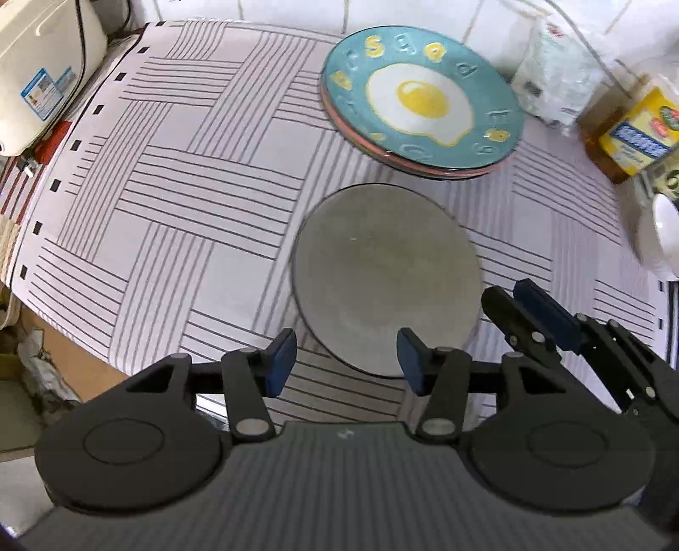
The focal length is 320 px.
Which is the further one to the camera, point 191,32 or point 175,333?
point 191,32

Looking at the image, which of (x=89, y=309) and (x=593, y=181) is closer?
(x=89, y=309)

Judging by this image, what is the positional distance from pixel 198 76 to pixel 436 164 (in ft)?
0.944

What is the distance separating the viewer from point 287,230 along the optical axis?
265 mm

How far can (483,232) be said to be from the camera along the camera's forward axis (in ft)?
0.915

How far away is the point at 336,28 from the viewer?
1.083ft

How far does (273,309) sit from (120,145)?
0.257 metres

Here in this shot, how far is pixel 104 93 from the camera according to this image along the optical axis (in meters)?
0.287

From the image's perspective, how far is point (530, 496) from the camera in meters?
0.037

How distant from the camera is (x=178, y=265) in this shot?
251mm

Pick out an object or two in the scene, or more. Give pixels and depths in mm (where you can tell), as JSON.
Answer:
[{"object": "grey bowl", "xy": [386, 276]}, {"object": "worktop", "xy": [169, 203], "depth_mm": 263}, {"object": "white vessel", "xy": [662, 237]}]

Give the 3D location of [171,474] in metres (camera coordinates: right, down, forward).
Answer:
(-0.032, 0.039, 0.044)

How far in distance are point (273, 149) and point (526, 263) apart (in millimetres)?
266

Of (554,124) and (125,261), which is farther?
(554,124)

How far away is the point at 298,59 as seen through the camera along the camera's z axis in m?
0.313

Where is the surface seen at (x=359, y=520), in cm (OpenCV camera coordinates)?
(0.2, 4.0, 3.8)

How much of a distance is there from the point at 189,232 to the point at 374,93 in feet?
0.713

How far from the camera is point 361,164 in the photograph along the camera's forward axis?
28.5cm
